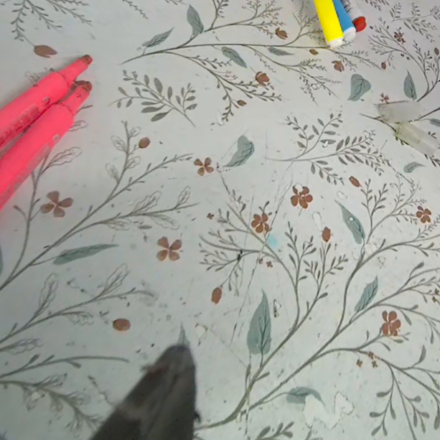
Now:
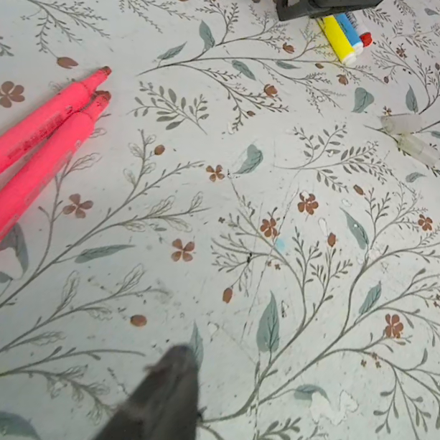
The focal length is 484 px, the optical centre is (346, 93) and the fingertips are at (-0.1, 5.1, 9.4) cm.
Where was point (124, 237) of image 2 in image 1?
[106, 236]
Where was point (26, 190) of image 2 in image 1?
[0, 189]
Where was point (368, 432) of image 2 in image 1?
[364, 435]
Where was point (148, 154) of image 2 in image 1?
[132, 148]
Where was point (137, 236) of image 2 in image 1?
[120, 235]
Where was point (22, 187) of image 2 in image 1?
out of view
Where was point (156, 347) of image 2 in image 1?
[140, 352]
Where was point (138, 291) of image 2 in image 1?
[121, 293]
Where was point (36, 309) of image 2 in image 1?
[11, 315]
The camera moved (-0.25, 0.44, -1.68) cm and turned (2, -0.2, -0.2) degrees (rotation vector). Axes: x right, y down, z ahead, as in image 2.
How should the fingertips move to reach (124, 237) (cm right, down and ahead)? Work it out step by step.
Same point in image 1: (106, 236)
Lens distortion: small
Without the rotation = (106, 236) rotated by (-2, 0.2, 0.2) degrees = (105, 253)
Shift in x = 105 - 124 = -19 px
Pixels from centre = 105 - 346 = -241 px
Depth = (focal length · move right - pixels from centre · move ahead) / shift = (484 · (-0.25) - (-241) · (-1.68)) / (-19) = (-121 - 404.88) / (-19) = -525.88 / (-19) = 27.7 cm
Right of the camera ≈ -12.6 cm
Down from the camera ≈ 7.7 cm
Offset = (right, down, depth) - fingertips = (-12.6, 7.7, 27.7) - (-0.1, 5.1, 9.4) = (-12.5, 2.6, 18.3) cm
Between the fingers? no
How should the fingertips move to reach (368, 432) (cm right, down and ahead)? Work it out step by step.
Same point in image 1: (364, 435)
Lens distortion: small
Without the rotation = (364, 435) rotated by (-2, 0.2, 0.2) degrees = (365, 461)
Shift in y = 461 - 432 = 29 px
Pixels from centre = 461 - 93 = 368 px
Depth = (focal length · move down - pixels from centre · move ahead) / shift = (484 · 0.44 - 368 · (-1.68)) / 29 = (212.96 - (-618.24)) / 29 = 831.2 / 29 = 28.7 cm
Right of the camera ≈ 1.4 cm
Down from the camera ≈ 18.9 cm
Offset = (right, down, depth) - fingertips = (1.4, 18.9, 28.7) - (-0.1, 5.1, 9.4) = (1.5, 13.8, 19.3) cm
Between the fingers? no
